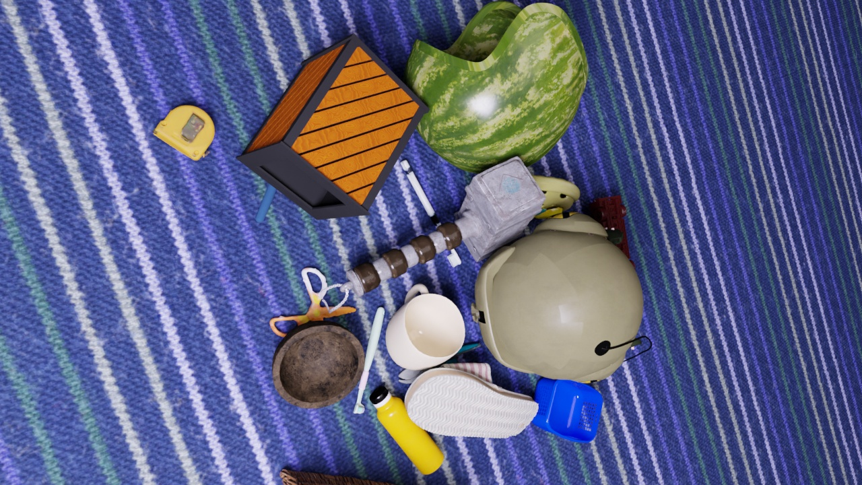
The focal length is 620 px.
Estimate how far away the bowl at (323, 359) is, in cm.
82.6
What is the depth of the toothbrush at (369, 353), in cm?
89.2
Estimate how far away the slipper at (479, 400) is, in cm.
93.5
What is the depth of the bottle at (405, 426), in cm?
89.8
